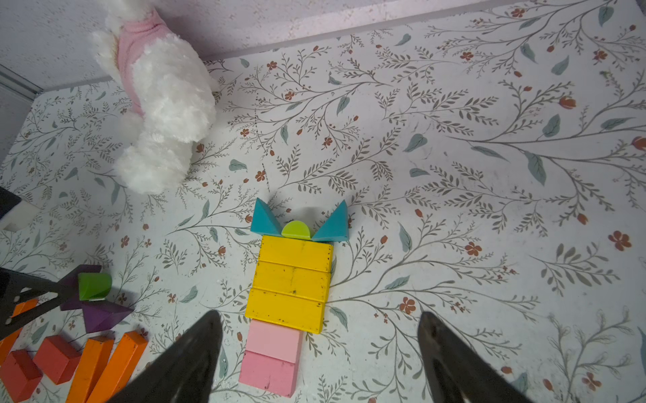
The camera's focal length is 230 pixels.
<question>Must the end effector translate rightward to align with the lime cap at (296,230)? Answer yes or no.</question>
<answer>No</answer>
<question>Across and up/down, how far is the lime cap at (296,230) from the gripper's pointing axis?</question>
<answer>Left by 2.9 centimetres; down by 6.2 centimetres</answer>
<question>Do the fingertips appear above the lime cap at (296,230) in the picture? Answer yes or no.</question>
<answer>No</answer>
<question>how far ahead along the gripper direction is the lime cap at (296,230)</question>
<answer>15.7 centimetres</answer>
